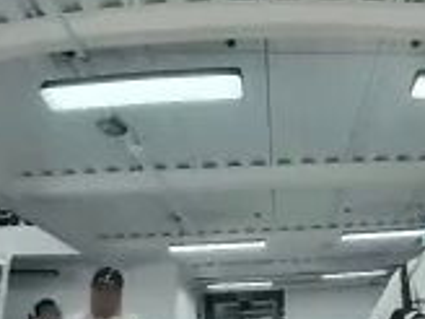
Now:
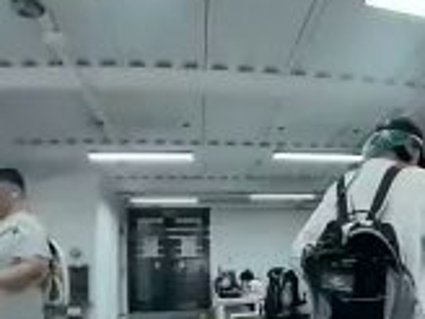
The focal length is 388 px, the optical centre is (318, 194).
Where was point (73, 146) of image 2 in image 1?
[153, 239]
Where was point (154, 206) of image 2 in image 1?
[230, 290]
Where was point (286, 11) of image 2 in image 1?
[340, 107]
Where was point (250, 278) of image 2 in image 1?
out of view
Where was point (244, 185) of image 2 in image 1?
[316, 266]
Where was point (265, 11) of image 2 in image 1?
[321, 109]
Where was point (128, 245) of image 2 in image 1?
out of view
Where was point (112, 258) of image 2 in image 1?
out of view
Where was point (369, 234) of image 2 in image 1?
out of view
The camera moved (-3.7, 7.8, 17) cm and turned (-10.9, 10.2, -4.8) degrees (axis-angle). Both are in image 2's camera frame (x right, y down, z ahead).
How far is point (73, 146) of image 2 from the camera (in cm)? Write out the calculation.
In image 1: (153, 239)
Lens distortion: too large to triangulate
Depth by eye ≈ 467.1 cm
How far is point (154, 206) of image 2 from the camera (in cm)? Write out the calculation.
In image 1: (230, 290)
Lens distortion: too large to triangulate
Depth by eye ≈ 557.8 cm
